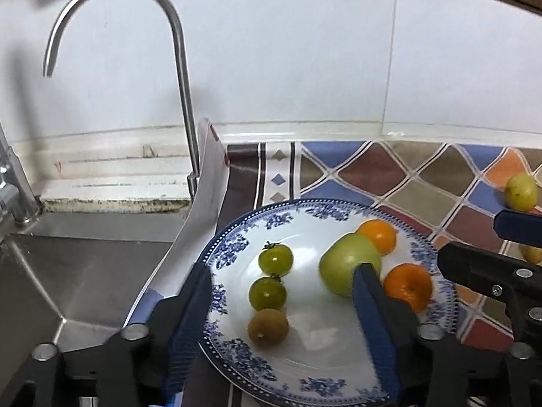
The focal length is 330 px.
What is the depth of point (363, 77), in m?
0.363
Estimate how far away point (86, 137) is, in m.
0.389
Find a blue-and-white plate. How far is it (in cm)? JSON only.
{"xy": [319, 370], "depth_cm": 19.1}
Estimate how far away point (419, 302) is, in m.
0.212
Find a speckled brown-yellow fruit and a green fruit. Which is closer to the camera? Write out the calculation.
Speckled brown-yellow fruit: at (269, 325), depth ~ 20.6 cm
Green fruit: at (354, 249), depth ~ 23.1 cm
Comparison: 20.6 < 23.1
Closer to the camera: speckled brown-yellow fruit
